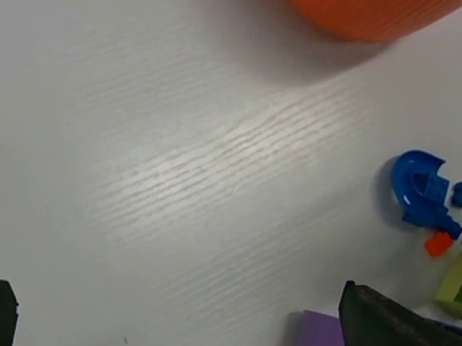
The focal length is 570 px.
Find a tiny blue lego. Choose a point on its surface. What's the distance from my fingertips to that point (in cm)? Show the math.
Where the fingertips would meet: pixel (175, 298), depth ≈ 14.9 cm
Tiny blue lego: pixel (419, 187), depth ≈ 37.4 cm
Ahead = object depth − fingertip depth = 37.4 − 14.9 = 22.5 cm
Right of the fingertips ≈ 15.1 cm
Down from the fingertips ≈ -4.5 cm
Distance = √(ahead² + right² + down²) = √(22.5² + 15.1² + (-4.5)²) = 27.5 cm
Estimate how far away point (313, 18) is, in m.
0.34
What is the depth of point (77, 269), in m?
0.32
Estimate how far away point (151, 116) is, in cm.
33.8
